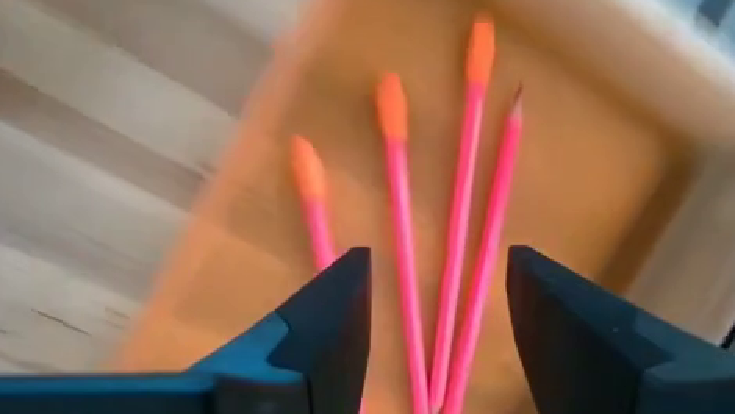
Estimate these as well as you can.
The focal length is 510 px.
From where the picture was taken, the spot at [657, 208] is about 23.4 centimetres away.
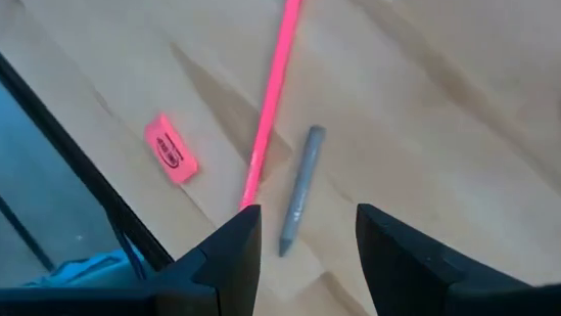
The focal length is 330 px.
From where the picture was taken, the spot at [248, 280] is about 8.4 centimetres away.
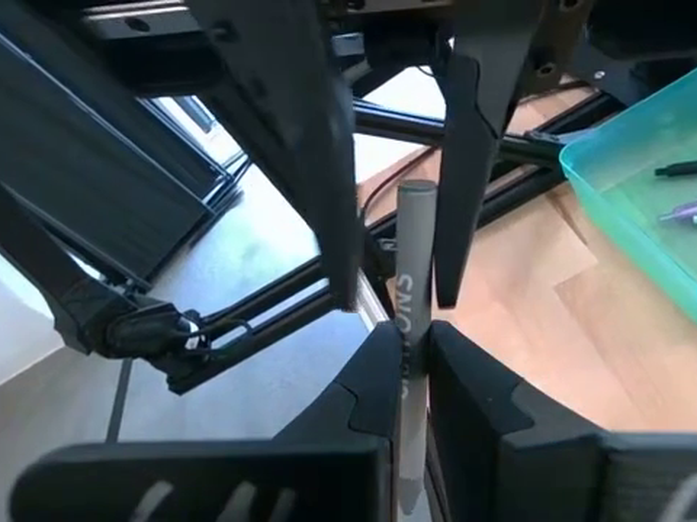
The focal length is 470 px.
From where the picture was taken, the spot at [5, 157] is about 223.1 centimetres away.
